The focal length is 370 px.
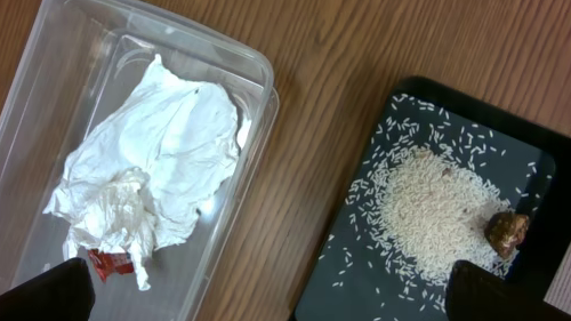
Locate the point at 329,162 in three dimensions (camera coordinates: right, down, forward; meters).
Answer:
(0.043, 0.002, 0.368)

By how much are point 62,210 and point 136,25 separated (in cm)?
17.8

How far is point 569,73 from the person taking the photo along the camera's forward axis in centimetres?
35.3

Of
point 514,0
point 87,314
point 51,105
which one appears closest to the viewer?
point 87,314

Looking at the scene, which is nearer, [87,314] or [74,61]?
[87,314]

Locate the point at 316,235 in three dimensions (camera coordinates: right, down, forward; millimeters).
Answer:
(31, 74, 372)

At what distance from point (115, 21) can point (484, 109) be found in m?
0.342

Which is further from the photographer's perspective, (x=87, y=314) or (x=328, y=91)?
(x=328, y=91)

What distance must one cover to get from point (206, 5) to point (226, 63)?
74 mm

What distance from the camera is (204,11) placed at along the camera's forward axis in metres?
0.365

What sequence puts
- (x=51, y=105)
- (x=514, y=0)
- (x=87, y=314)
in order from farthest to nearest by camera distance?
(x=514, y=0) > (x=51, y=105) > (x=87, y=314)

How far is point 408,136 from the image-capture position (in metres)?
0.359

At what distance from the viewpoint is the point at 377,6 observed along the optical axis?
357mm

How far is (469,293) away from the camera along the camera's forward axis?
8.7cm

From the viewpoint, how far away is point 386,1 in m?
0.357

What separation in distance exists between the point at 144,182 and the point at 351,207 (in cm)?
20.1

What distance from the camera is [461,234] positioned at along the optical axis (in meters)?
0.364

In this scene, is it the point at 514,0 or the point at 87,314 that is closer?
the point at 87,314

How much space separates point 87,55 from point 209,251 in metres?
0.229

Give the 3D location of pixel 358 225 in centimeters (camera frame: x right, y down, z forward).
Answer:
(7.0, 6.3, 36.7)

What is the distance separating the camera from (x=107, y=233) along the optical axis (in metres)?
0.303

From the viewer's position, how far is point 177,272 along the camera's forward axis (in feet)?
1.235

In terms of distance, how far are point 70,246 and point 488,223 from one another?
0.379 m
